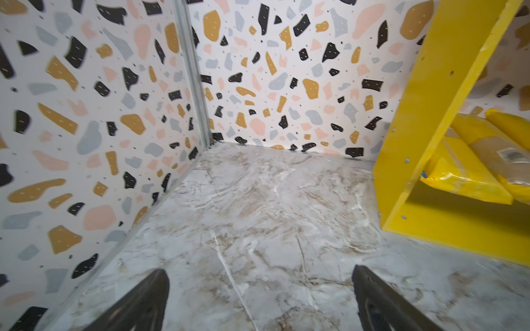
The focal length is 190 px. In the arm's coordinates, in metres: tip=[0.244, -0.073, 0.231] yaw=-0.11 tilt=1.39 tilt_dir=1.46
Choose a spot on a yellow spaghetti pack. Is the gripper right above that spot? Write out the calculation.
Yellow spaghetti pack: pixel (457, 174)
Where the gripper would land: below the image
Offset right in the image: about 0.264 m
Offset up in the image: about 0.151 m
Image right, in the arm's axes = (cos(yaw), sin(yaw)) = (cos(-0.11), sin(-0.11)) = (0.994, -0.110)
Image up, in the arm's axes = (-sin(yaw), cos(yaw)) = (0.110, 0.994)
Move = offset right * image right + offset up * image up = 0.264 * (0.994, -0.110) + 0.151 * (0.110, 0.994) = (0.279, 0.121) m
Target = tip + move = (0.244, -0.073) + (0.279, 0.121) = (0.523, 0.048) m
Distance to move = sqrt(0.279^2 + 0.121^2) = 0.304 m
Lined up (within 0.02 m)? 0.304 >= 0.02, so no
